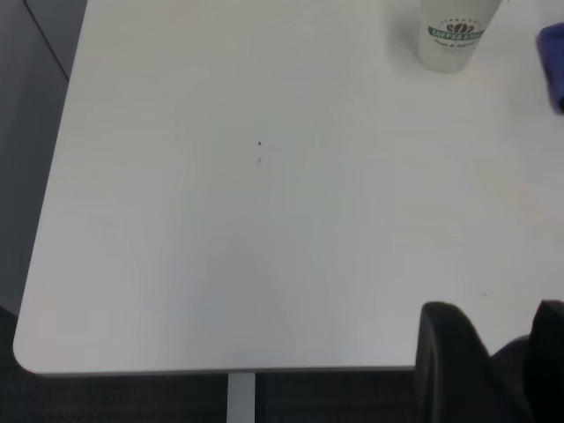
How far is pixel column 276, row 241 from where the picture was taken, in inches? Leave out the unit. 20.2
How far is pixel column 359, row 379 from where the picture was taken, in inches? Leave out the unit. 49.9
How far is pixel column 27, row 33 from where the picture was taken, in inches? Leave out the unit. 35.2
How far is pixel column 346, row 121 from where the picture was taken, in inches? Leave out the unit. 22.7
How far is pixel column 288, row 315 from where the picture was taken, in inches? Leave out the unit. 18.8
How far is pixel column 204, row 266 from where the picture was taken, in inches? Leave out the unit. 19.8
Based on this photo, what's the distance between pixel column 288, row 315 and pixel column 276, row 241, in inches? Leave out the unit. 2.9
